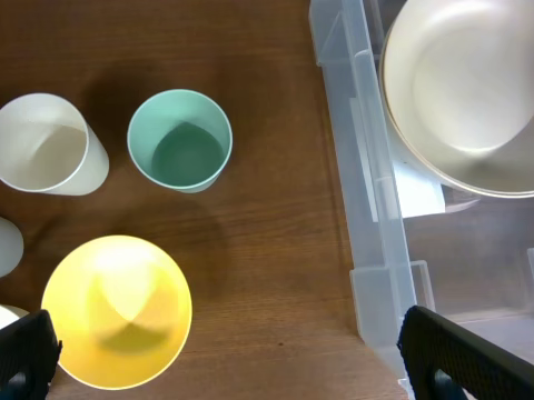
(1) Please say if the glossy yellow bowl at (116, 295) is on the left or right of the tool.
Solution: Left.
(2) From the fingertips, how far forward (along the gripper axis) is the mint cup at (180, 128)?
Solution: 26.1 cm.
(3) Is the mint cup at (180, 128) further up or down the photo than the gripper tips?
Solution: Up.
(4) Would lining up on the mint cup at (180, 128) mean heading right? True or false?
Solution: False.
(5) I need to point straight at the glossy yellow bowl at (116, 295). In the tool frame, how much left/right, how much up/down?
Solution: 10.7 cm to the left / 15.1 cm down.
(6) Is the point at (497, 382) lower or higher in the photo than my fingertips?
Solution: Lower.
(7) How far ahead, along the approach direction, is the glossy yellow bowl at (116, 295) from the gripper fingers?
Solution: 18.8 cm.
